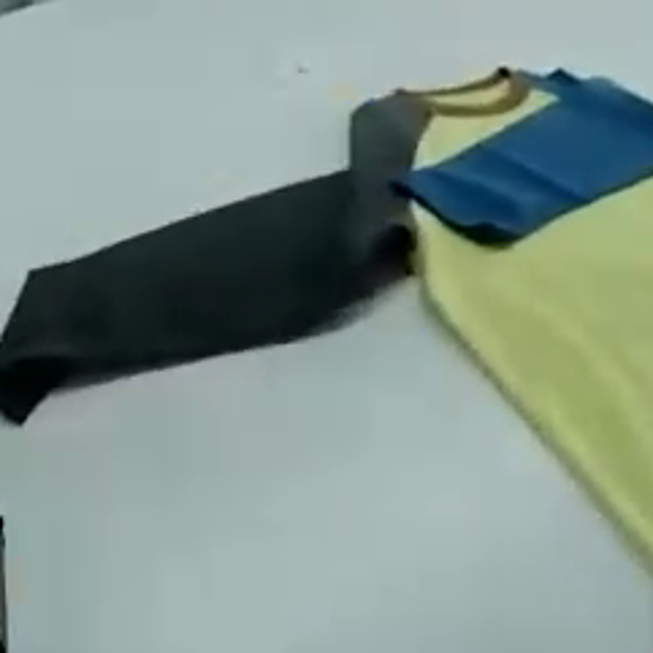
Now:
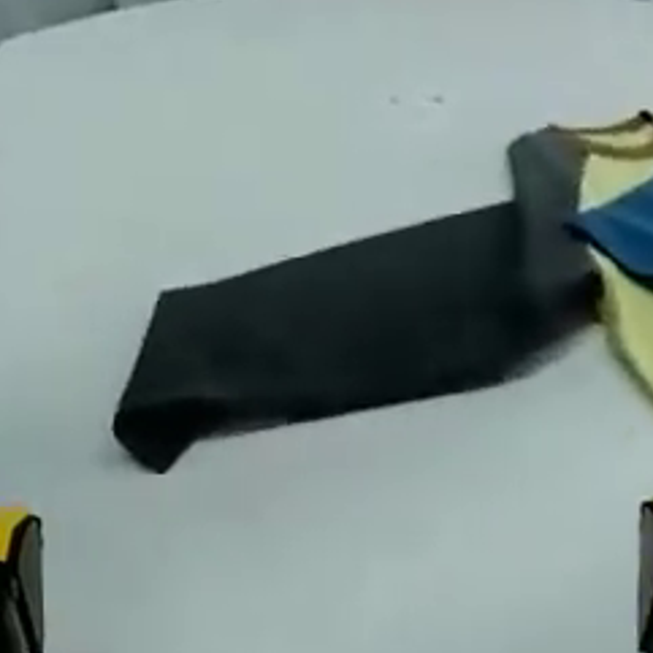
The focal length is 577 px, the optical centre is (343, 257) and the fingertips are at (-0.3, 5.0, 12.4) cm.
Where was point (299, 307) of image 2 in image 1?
[148, 275]
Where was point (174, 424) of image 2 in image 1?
[32, 379]
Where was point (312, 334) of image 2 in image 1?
[156, 297]
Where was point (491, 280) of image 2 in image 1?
[318, 240]
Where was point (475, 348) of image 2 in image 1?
[295, 302]
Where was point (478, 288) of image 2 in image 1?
[304, 248]
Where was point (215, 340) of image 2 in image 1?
[73, 308]
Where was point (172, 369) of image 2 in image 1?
[34, 336]
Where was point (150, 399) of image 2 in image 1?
[12, 361]
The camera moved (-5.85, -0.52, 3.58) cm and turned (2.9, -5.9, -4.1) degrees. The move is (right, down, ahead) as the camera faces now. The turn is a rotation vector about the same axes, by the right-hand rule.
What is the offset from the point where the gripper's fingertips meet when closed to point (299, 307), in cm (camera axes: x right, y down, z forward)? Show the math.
Match in image 1: (148, 275)
Lens distortion: too large to triangulate
Depth ≈ 28.8 cm
Right of the camera = (x − centre x) × depth ÷ focal length = (299 − 343) × 28.8 ÷ 577 = -2.2 cm
Down from the camera = (y − centre y) × depth ÷ focal length = (307 − 257) × 28.8 ÷ 577 = 2.5 cm
From the fingertips = (right, down, depth) − fingertips = (-2.2, 2.5, 28.8) − (-0.3, 5.0, 12.4) = (-1.9, -2.5, 16.4) cm
Would closing now pinch that exact spot? no
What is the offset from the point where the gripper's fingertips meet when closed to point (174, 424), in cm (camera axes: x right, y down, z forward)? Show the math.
Match in image 1: (32, 379)
Lens distortion: too large to triangulate
Depth ≈ 22.5 cm
Right of the camera ≈ -7.0 cm
Down from the camera ≈ 6.9 cm
From the fingertips = (right, down, depth) − fingertips = (-7.0, 6.9, 22.5) − (-0.3, 5.0, 12.4) = (-6.7, 1.9, 10.1) cm
Would closing now pinch that exact spot? no
